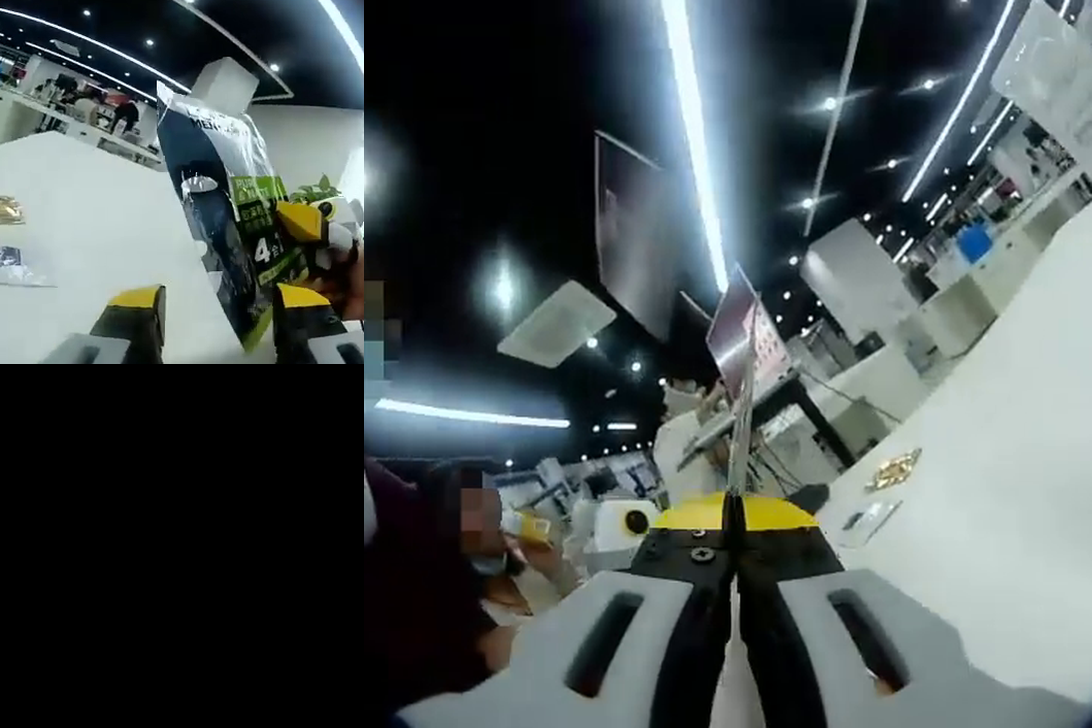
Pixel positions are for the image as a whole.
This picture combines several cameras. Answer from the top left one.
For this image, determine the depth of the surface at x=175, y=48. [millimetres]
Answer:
Around 3392mm
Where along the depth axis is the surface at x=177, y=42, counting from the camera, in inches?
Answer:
Around 125.0in
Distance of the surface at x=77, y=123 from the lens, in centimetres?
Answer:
Around 226.2cm
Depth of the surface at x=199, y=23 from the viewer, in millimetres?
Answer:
Around 2485mm
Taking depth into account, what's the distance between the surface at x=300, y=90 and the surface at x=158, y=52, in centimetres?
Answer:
Around 271.8cm
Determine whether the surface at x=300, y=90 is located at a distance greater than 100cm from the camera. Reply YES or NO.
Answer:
YES
